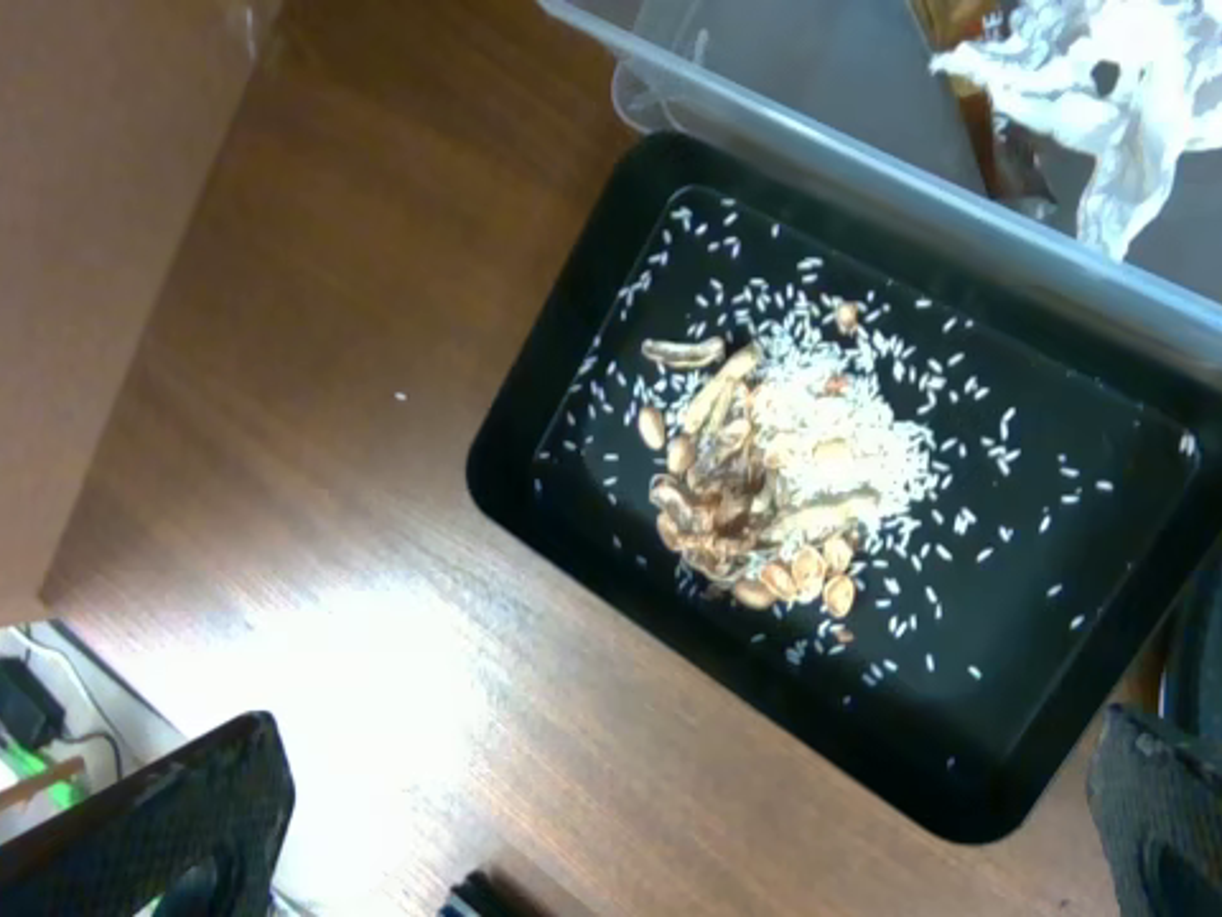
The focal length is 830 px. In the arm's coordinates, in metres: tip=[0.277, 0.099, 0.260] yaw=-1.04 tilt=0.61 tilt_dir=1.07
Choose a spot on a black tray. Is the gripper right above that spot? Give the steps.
Black tray: pixel (953, 737)
Where the gripper would land: (909, 576)
Offset right in the image ≈ 0.018 m
Offset up in the image ≈ -0.066 m
Image right, in the arm's axes = (cos(yaw), sin(yaw)) = (cos(-1.04), sin(-1.04)) = (0.506, -0.862)
Image up, in the arm's axes = (-sin(yaw), cos(yaw)) = (0.862, 0.506)
Move = offset right · image right + offset up · image up = 0.018 · (0.506, -0.862) + (-0.066) · (0.862, 0.506) = (-0.048, -0.049) m
Target = tip + move = (0.277, 0.099) + (-0.048, -0.049) = (0.229, 0.050) m
Distance to move = √((-0.048)² + (-0.049)²) = 0.069 m
Lined up (within 0.02 m)? 0.069 ≥ 0.02, so no
